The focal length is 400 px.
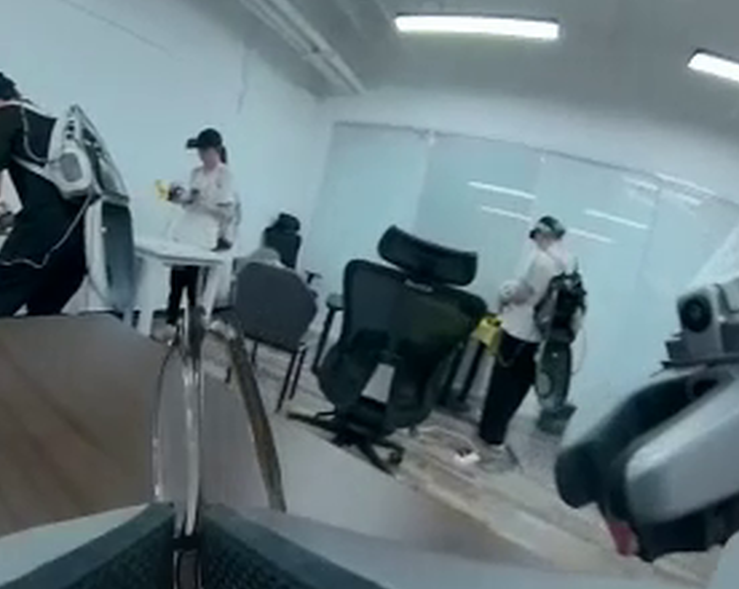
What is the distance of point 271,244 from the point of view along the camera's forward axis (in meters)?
4.22

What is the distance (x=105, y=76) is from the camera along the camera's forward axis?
203.1 centimetres

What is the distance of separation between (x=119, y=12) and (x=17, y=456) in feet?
9.70

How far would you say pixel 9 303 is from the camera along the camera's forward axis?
1087 millimetres

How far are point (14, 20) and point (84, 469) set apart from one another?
8.336 feet

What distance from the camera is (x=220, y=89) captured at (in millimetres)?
3100

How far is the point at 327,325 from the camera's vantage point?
6.417 ft

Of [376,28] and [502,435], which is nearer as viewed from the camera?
[502,435]

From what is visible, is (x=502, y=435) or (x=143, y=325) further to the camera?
(x=502, y=435)

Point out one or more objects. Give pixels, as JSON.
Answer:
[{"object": "thin wire-framed glasses", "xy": [178, 405]}]

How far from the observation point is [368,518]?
40.3 centimetres

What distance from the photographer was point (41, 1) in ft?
4.86

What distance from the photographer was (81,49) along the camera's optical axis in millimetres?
1820

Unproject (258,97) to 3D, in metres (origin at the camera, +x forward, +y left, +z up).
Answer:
(3.615, 0.933, 1.903)

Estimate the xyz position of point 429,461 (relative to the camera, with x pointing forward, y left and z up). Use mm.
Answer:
(2267, -367, -898)

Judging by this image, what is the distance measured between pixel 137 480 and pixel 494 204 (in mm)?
4056

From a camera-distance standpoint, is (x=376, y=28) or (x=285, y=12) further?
(x=376, y=28)

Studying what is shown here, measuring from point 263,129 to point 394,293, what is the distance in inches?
117.33
